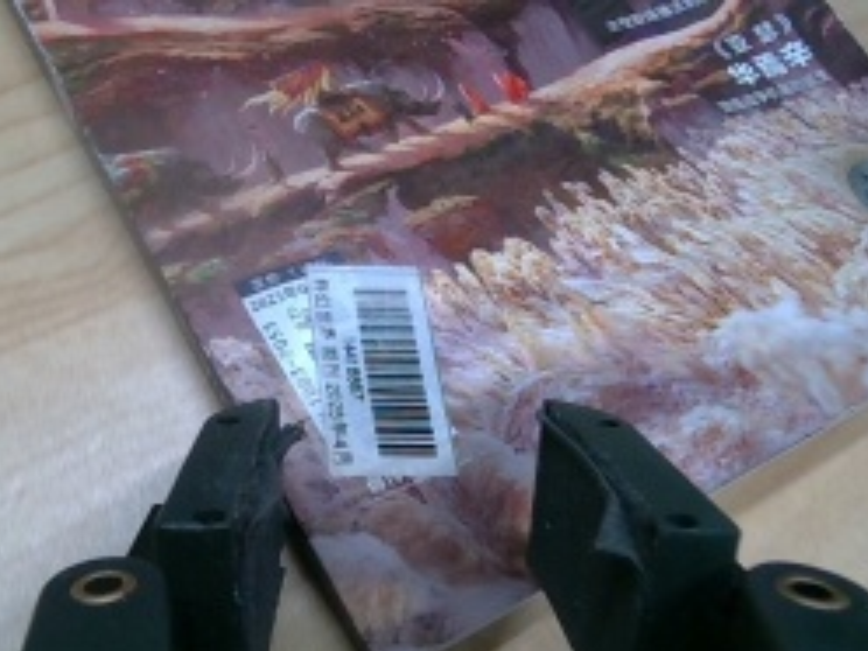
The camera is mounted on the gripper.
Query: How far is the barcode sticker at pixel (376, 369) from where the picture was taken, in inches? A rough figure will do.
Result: 4 in
